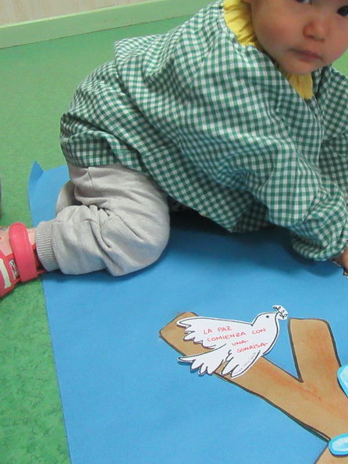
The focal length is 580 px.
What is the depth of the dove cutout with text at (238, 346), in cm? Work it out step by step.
Opposite edges: (176, 326), (287, 312)
Actual span ≈ 11.8 cm
Span in pixels = √((287 − 176)² + (326 − 312)²) = 112 px
Distance = focal length × actual span ÷ span in pixels = 580 × 11.8 ÷ 112 = 61.1 cm
